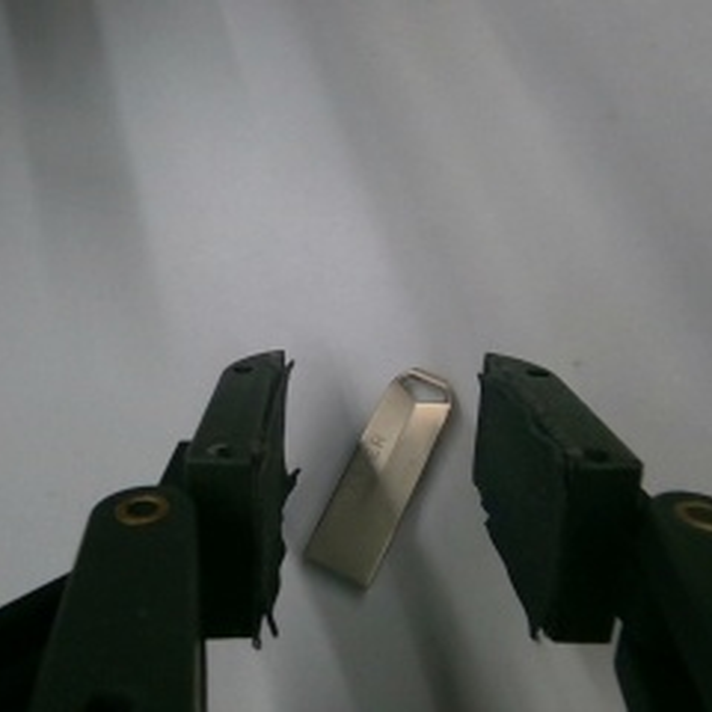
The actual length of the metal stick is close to 3.9 centimeters.
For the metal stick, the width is 1.2 centimeters.
